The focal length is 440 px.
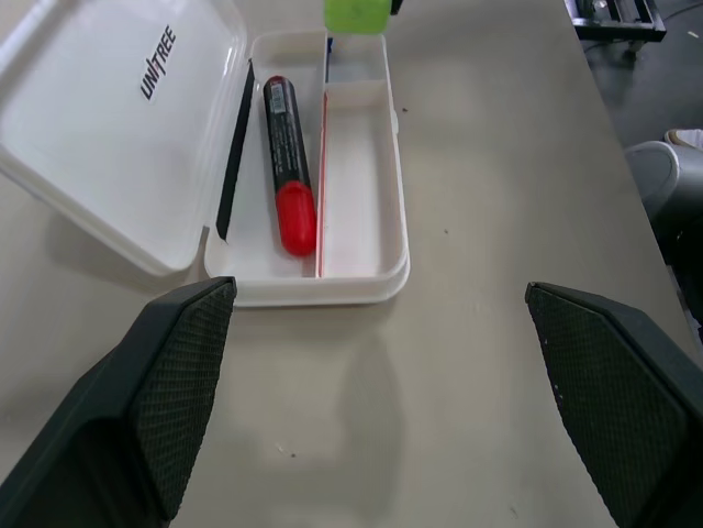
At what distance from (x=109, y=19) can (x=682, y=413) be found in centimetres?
21.8

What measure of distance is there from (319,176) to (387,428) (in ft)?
0.418

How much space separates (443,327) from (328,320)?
0.155 feet

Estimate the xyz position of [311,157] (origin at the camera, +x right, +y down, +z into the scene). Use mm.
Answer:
(-21, -57, 231)

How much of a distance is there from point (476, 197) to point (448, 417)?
0.111 meters

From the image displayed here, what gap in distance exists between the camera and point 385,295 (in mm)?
176

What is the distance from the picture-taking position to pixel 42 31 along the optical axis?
142 millimetres

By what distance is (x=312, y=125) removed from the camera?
0.245 meters

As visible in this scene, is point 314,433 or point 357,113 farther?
point 357,113

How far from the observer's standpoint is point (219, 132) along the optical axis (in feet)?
0.745

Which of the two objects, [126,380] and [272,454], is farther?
[272,454]

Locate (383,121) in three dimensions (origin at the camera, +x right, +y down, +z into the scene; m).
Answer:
(0.018, -0.080, 0.242)

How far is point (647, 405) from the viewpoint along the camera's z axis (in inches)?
2.49

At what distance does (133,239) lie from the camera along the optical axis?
15.4cm

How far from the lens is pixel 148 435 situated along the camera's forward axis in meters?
0.062

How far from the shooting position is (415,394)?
16.2cm

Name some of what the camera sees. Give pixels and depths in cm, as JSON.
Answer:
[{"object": "red marker", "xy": [289, 161], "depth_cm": 21.3}]

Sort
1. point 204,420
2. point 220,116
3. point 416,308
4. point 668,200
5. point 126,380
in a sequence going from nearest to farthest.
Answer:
point 126,380 → point 204,420 → point 416,308 → point 220,116 → point 668,200
